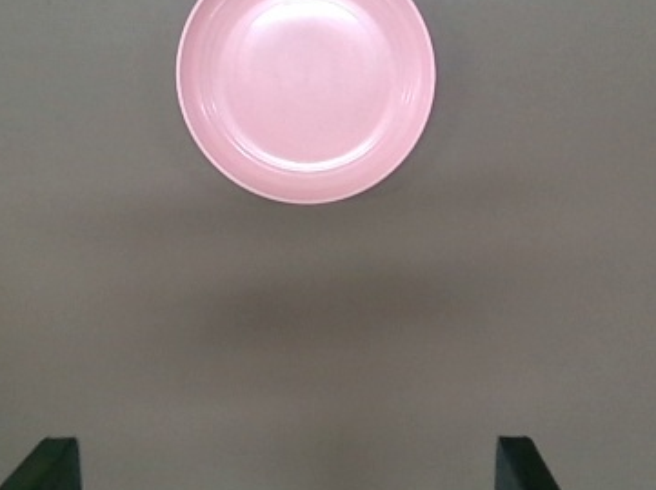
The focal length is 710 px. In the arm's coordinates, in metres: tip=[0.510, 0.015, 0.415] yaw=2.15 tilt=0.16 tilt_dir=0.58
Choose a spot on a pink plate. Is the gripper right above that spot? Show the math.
Pink plate: at (306, 57)
Where the gripper would land: (321, 138)
Error right in the image ≈ -0.010 m
Error up in the image ≈ 0.065 m
Image right, in the arm's axes = (cos(yaw), sin(yaw)) = (cos(2.15), sin(2.15)) = (-0.547, 0.837)
Image up, in the arm's axes = (-sin(yaw), cos(yaw)) = (-0.837, -0.547)
Move = error right × image right + error up × image up = -0.010 × (-0.547, 0.837) + 0.065 × (-0.837, -0.547) = (-0.049, -0.044) m
New position = tip + move = (0.510, 0.015) + (-0.049, -0.044) = (0.461, -0.029) m
Length of the move = √((-0.049)² + (-0.044)²) = 0.066 m
Lined up (within 0.02 m)? 0.066 ≥ 0.02, so no
